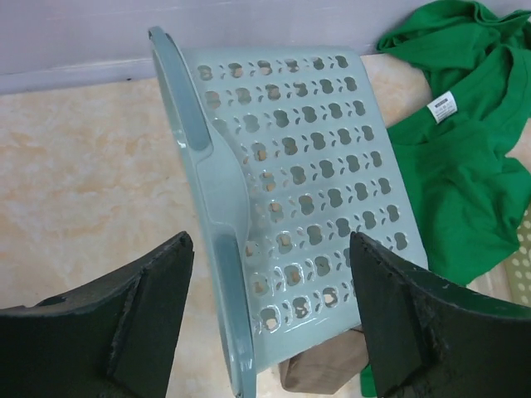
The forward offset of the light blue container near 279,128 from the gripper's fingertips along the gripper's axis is 0.111 metres.
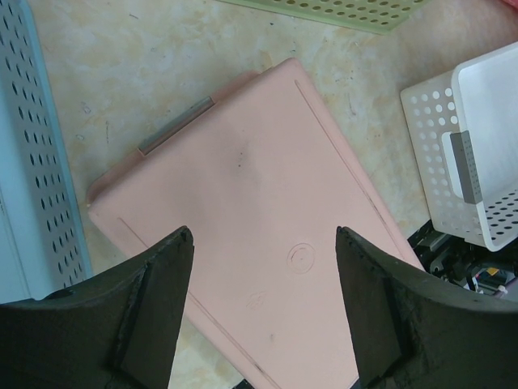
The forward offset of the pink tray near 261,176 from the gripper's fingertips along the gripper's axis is 0.084 metres.
